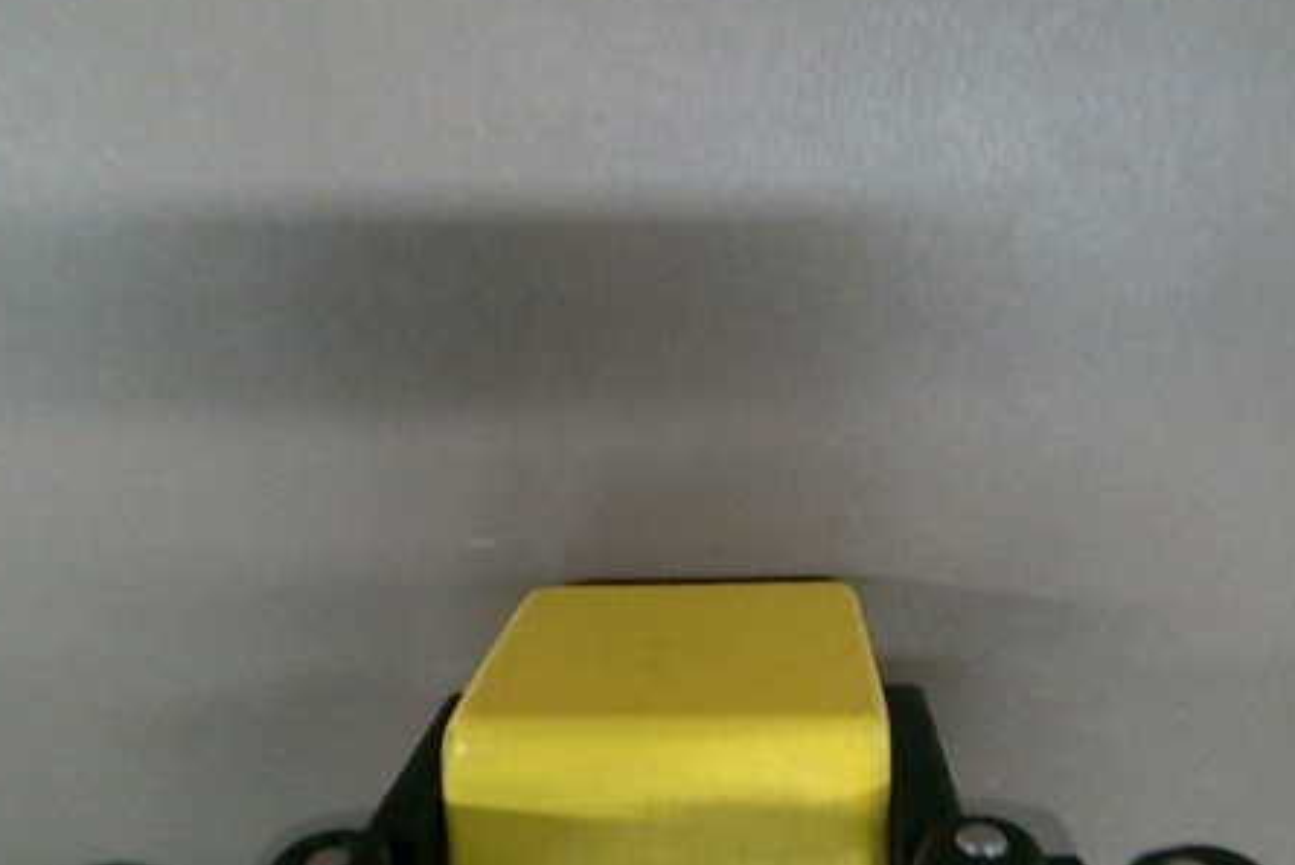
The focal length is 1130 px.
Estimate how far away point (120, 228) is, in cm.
16.4
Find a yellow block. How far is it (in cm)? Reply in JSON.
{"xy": [664, 758], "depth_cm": 12.3}
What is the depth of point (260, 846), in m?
0.174
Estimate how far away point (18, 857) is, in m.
0.174
